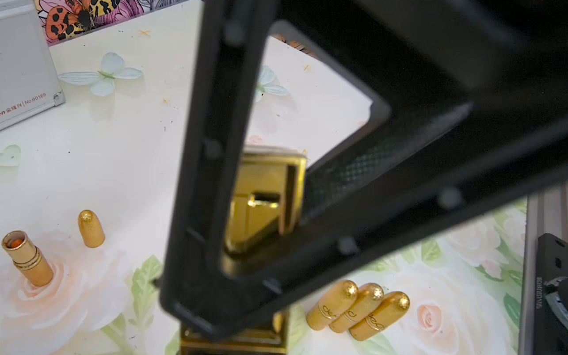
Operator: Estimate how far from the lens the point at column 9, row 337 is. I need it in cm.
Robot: 19.5 centimeters
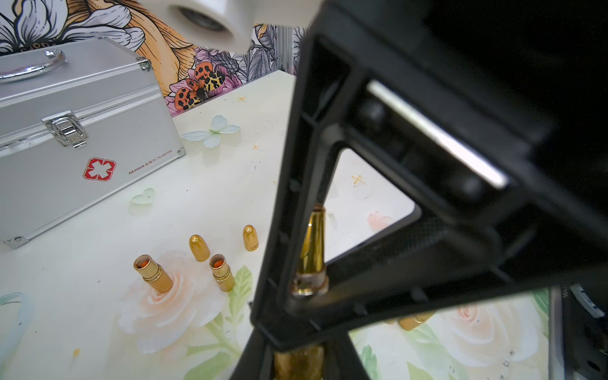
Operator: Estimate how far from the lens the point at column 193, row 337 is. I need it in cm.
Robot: 24.9 centimeters
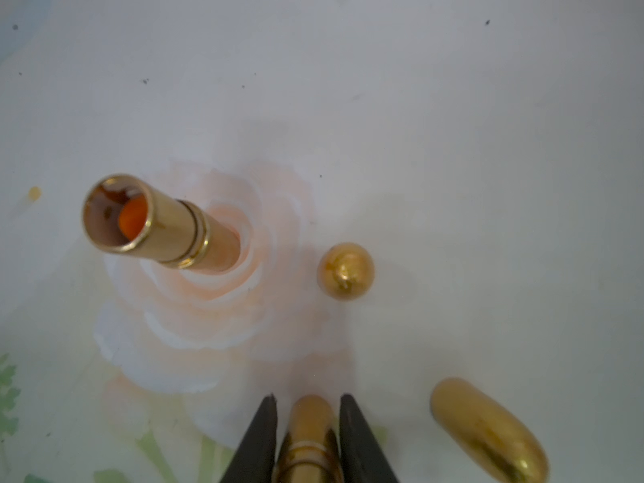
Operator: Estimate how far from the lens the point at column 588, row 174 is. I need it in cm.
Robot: 11.7 centimeters
